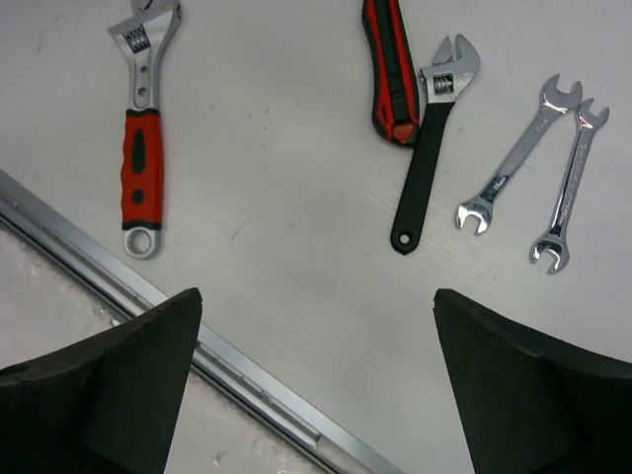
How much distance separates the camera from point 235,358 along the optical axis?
33.7 centimetres

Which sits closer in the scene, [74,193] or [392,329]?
[392,329]

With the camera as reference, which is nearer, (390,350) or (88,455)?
(88,455)

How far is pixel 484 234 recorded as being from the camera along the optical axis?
32.5cm

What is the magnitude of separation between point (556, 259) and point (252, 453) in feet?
0.98

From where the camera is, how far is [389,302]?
1.077 feet

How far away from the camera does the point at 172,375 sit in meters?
0.12

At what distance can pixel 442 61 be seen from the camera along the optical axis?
1.089 feet

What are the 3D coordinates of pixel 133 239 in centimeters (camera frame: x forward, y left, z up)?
(34.5, 16.7, 0.0)

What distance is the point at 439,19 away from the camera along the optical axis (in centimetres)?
33.7

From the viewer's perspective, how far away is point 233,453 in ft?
1.06

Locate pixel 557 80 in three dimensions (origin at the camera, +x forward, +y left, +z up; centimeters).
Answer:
(32.5, -20.0, 13.5)

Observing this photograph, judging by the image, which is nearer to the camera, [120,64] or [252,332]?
[252,332]

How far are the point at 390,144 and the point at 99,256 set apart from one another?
28.0 centimetres

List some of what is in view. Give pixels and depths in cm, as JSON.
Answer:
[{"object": "red-handled adjustable wrench", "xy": [143, 129], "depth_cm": 33.9}, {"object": "black-handled adjustable wrench", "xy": [430, 137], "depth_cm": 32.6}]

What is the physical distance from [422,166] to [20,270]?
36.9 cm

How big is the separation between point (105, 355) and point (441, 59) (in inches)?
13.46

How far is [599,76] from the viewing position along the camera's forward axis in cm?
32.4
